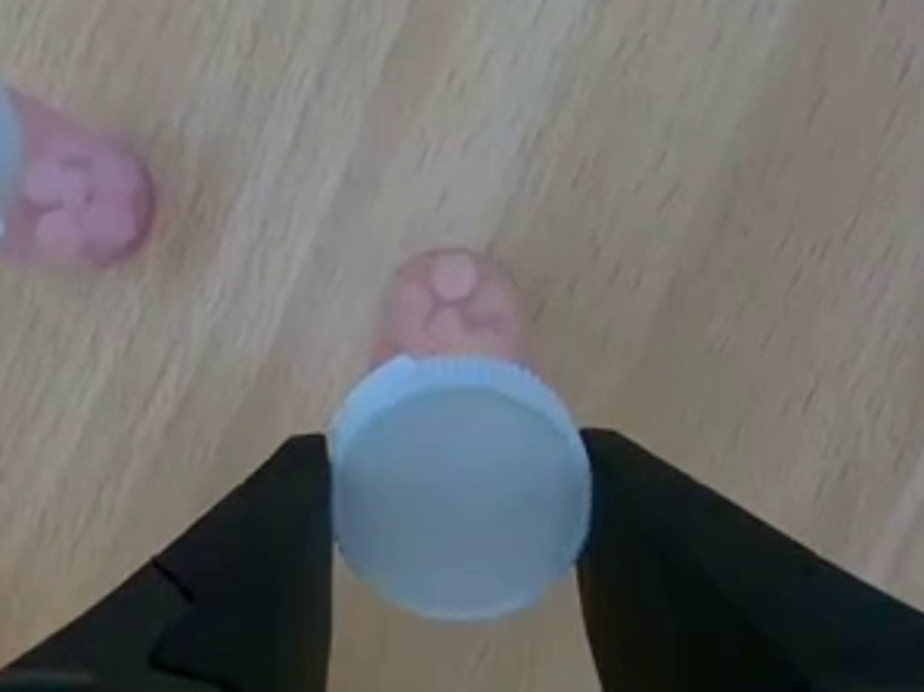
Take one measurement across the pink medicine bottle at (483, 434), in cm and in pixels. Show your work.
Real size ≈ 2.4 cm
Opposite edges: (330, 434), (578, 434)
Size in pixels = 578 - 330 = 248 px
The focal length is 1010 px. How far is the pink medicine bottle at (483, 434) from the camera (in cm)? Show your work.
Depth = focal length * real size / size in pixels = 1010 * 2.4 / 248 = 9.8 cm
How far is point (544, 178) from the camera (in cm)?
16.0
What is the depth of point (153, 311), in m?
0.167
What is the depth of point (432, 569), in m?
0.099
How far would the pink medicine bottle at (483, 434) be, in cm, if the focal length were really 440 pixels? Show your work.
Depth = focal length * real size / size in pixels = 440 * 2.4 / 248 = 4.3 cm
